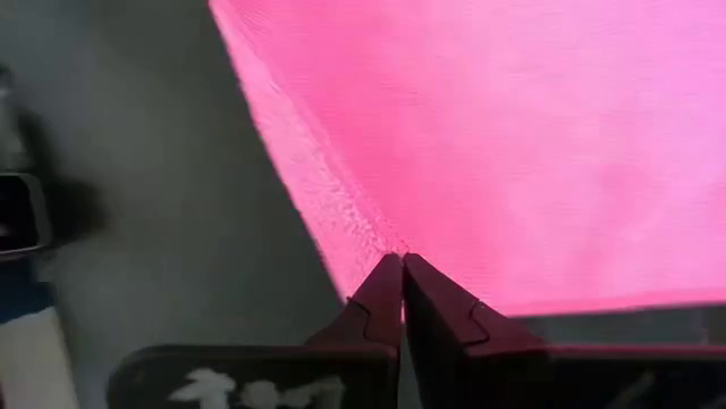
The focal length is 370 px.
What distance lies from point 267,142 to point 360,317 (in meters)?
0.127

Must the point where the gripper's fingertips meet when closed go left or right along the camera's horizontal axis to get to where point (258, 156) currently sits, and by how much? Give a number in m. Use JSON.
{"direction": "left", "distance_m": 0.061}

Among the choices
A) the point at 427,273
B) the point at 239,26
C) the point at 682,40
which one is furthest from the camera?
the point at 239,26

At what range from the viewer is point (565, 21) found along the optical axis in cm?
13.9

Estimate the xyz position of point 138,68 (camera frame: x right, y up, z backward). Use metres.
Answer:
(-0.118, 0.072, -0.191)

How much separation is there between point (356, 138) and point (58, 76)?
178 mm

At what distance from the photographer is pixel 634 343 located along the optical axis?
137 mm

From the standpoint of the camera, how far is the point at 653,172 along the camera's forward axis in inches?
5.26

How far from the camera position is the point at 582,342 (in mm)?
141

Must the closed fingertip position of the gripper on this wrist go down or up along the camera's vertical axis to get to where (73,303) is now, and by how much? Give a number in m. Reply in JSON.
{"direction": "down", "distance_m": 0.038}

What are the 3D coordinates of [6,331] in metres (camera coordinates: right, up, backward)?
(-0.221, -0.077, -0.224)

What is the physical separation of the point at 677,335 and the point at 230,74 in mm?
216

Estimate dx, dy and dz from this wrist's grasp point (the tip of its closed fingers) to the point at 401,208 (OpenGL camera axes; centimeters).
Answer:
(0.5, 1.8, -4.8)

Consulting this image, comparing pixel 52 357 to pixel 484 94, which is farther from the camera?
pixel 52 357

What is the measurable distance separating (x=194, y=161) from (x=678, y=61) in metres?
0.209

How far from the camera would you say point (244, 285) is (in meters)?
0.181

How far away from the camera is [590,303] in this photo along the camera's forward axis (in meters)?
0.140

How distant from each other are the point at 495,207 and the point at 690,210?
0.220ft

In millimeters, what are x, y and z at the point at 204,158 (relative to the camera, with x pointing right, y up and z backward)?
(-80, 24, -184)

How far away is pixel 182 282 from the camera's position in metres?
0.190

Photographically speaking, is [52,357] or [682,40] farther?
[52,357]

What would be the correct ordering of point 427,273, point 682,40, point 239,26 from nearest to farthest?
point 427,273 → point 682,40 → point 239,26

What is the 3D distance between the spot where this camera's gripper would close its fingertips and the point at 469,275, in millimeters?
54

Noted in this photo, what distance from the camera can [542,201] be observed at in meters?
0.143

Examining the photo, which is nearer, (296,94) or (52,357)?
(296,94)

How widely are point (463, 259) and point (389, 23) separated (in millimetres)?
104

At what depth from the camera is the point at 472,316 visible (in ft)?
0.220
